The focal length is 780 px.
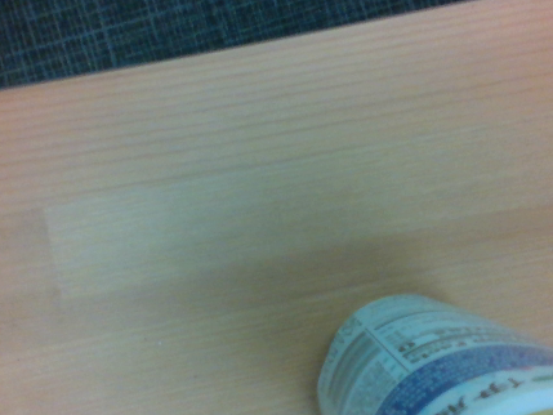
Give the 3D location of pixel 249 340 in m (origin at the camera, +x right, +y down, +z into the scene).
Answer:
(-0.008, 0.040, 0.234)

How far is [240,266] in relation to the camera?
9.19 inches

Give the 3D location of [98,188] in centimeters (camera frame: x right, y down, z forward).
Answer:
(-5.3, -0.6, 23.1)

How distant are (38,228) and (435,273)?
4.67 inches

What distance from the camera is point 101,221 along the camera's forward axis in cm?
23.1

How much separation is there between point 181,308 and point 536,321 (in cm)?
10.8

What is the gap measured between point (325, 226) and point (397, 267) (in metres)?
0.025

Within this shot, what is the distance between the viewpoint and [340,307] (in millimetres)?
234

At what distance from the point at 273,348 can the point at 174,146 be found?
6.7cm

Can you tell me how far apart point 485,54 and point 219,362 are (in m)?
0.122

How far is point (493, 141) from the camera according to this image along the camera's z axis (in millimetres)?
236

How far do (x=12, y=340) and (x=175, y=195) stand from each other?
6.5cm

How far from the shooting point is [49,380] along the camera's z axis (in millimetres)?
232

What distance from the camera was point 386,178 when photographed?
0.235 metres

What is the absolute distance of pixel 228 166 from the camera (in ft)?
0.763

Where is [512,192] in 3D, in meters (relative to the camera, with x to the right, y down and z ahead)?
(0.071, -0.004, 0.237)

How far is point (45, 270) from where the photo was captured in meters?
0.231

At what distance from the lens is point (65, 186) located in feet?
0.756
